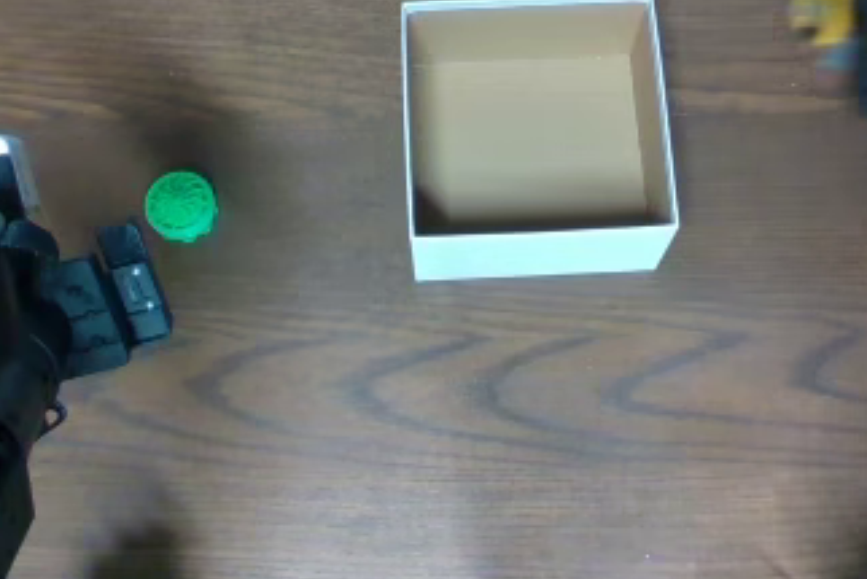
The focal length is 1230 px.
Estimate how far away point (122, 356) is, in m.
0.62
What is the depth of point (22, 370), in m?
0.55
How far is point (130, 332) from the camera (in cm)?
64.1
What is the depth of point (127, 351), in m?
0.62
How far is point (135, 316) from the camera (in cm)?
63.8
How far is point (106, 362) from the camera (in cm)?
62.4
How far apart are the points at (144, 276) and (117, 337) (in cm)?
3.4
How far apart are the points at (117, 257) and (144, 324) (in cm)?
3.9
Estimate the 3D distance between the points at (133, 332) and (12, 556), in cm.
17.4
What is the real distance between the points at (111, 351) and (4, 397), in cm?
9.7
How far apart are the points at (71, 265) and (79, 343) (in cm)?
4.4
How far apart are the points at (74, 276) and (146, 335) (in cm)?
5.8
